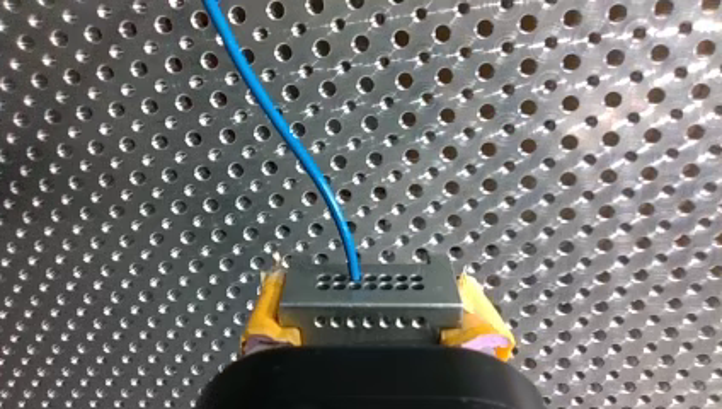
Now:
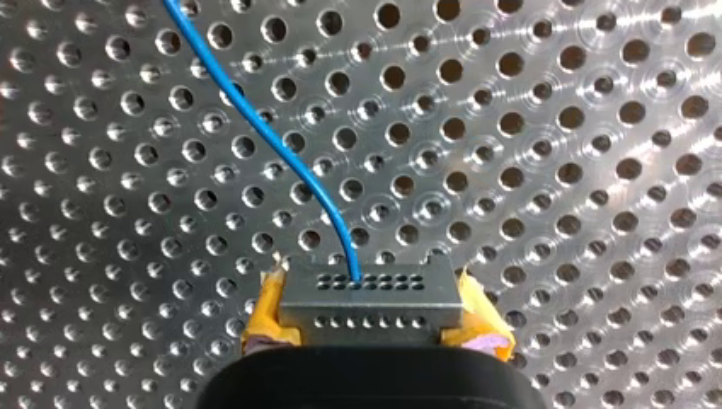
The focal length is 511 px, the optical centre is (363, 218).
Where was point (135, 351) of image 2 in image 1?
[213, 281]
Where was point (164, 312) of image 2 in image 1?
[236, 251]
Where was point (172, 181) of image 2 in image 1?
[245, 154]
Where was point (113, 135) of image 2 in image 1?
[203, 121]
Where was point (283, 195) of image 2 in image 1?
[326, 163]
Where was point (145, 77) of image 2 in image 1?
[228, 80]
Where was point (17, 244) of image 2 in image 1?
[127, 202]
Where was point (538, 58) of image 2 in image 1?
[506, 66]
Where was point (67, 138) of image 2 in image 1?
[169, 124]
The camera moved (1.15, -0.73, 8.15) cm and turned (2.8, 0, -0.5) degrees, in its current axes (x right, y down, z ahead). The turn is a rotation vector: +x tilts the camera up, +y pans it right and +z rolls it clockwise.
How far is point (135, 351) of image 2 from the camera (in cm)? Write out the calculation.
Match in image 1: (213, 281)
Lens distortion: small
Without the rotation = (213, 281) rotated by (-2.8, 0, 0.5) degrees = (211, 305)
Shift in x = 211 - 135 = 76 px
Pixels from centre = 211 - 363 = -152 px
Depth = (focal length * move right - pixels from centre * move ahead) / shift = (511 * 1.15 - (-152) * 8.15) / 76 = (587.65 - (-1238.8)) / 76 = 1826.45 / 76 = 24.0 cm
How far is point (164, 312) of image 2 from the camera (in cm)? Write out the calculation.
Match in image 1: (236, 251)
Lens distortion: small
Without the rotation = (236, 251) rotated by (-2.8, 0, 0.5) degrees = (235, 275)
Shift in x = 235 - 164 = 71 px
Pixels from centre = 235 - 363 = -128 px
Depth = (focal length * move right - pixels from centre * move ahead) / shift = (511 * 1.15 - (-128) * 8.15) / 71 = (587.65 - (-1043.2)) / 71 = 1630.85 / 71 = 23.0 cm
